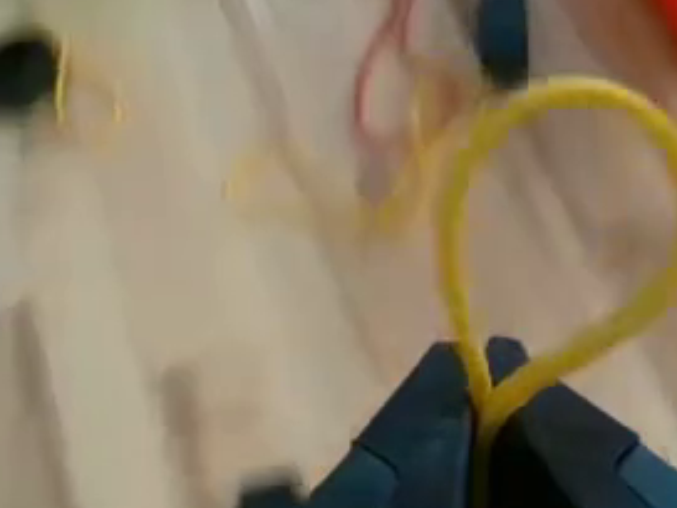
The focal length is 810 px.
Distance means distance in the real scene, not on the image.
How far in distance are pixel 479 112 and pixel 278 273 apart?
4.31 inches

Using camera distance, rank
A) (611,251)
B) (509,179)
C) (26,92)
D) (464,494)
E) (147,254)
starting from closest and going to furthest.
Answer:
(464,494) < (611,251) < (509,179) < (147,254) < (26,92)

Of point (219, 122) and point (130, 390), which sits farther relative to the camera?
point (219, 122)

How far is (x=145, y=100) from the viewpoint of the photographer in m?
0.386

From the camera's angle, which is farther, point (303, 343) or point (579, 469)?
point (303, 343)

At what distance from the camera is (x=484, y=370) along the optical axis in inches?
3.55

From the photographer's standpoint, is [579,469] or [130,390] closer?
[579,469]

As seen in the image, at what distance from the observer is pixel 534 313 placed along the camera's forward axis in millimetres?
304

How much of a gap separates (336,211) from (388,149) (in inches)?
1.39

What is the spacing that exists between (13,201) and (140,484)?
14.8 centimetres

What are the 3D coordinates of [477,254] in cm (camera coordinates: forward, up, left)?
(31.9, 0.0, -5.6)

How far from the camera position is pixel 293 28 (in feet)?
1.253

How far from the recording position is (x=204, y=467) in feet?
1.027

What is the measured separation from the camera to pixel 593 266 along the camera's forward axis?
12.02 inches

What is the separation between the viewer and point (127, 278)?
35.2cm

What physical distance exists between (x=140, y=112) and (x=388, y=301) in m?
0.154

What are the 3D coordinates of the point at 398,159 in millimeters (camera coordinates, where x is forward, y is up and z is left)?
(342, 40, -26)

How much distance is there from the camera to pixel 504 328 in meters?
0.305

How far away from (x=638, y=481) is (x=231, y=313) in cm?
27.8

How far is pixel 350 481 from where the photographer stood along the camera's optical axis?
0.066 meters

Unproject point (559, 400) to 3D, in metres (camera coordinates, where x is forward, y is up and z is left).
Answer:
(0.083, -0.015, -0.023)

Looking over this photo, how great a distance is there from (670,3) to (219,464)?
259 millimetres

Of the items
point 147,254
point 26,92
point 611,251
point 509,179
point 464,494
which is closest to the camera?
point 464,494
